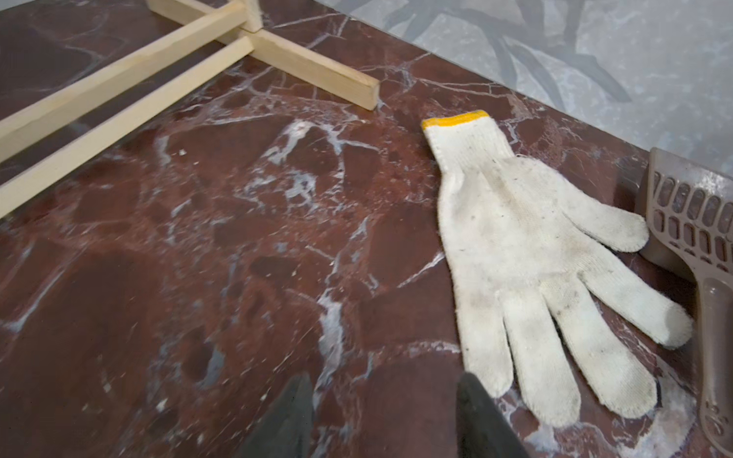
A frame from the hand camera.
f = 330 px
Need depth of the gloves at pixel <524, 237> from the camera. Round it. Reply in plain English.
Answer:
In this image, the depth of the gloves at pixel <524, 237> is roughly 22 cm.
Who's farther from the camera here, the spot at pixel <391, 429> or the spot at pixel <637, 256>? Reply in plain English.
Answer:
Comparing how far the spot at pixel <391, 429> and the spot at pixel <637, 256> are from the camera, the farther is the spot at pixel <637, 256>.
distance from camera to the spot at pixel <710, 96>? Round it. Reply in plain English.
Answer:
The distance between the lens and the spot at pixel <710, 96> is 29 cm.
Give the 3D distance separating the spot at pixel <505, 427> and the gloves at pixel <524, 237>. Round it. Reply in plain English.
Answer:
Measured point to point, the spot at pixel <505, 427> and the gloves at pixel <524, 237> are 17 cm apart.
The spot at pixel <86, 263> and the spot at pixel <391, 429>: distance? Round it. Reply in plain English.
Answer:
Straight-line distance, the spot at pixel <86, 263> to the spot at pixel <391, 429>: 19 cm.
